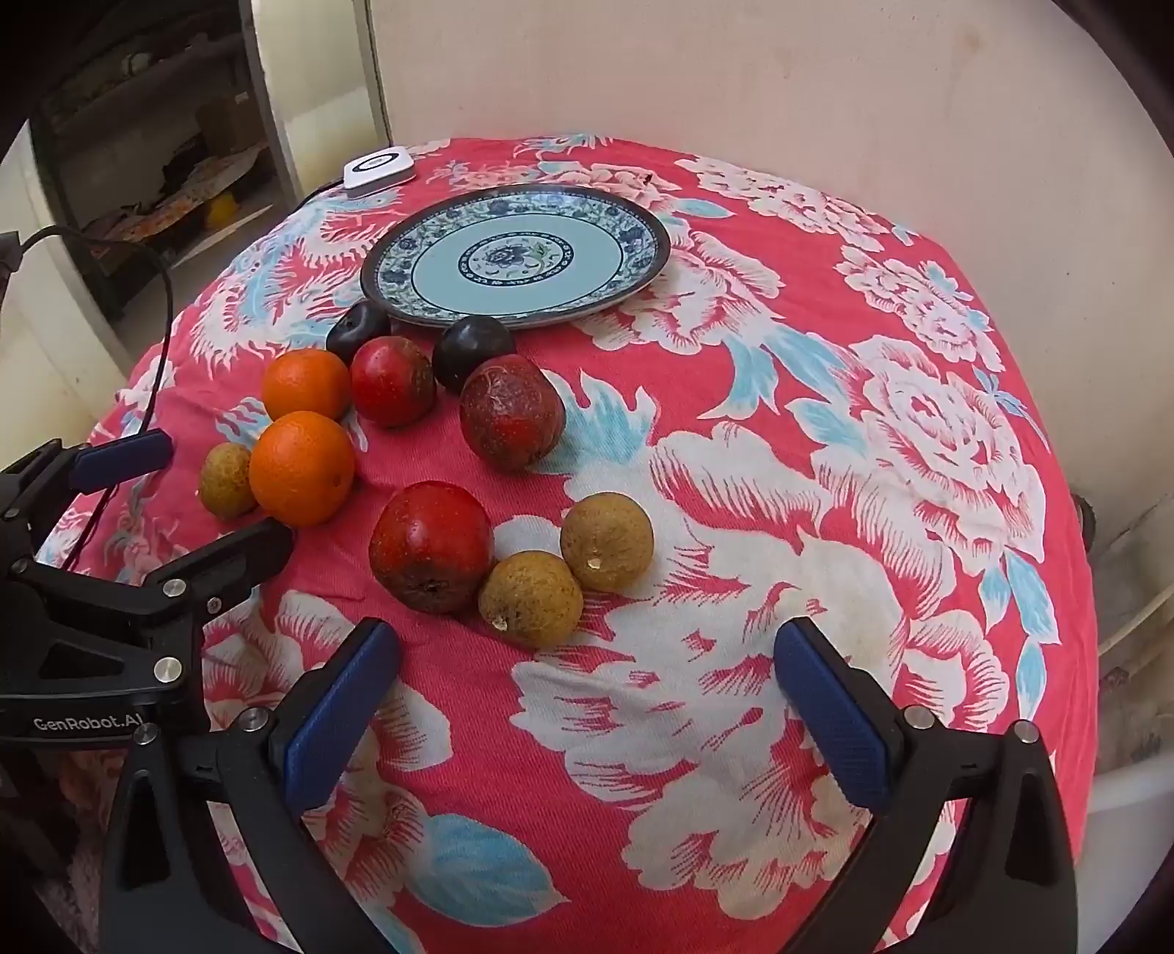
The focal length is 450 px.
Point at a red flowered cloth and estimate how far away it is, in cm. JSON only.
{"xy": [817, 415], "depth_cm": 15.2}
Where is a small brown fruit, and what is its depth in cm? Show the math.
Pixel: (532, 597)
Edge pixels: (486, 581), (580, 615)
Span in pixels = sqrt((580 - 486)**2 + (615 - 581)**2) = 100 px
Actual span ~ 2.3 cm
Depth = focal length * actual span / span in pixels = 450 * 2.3 / 100 = 10.3 cm
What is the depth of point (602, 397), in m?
0.153
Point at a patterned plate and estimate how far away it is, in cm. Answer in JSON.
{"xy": [527, 256], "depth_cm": 19.9}
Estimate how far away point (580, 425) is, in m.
0.147
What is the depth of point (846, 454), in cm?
14.3
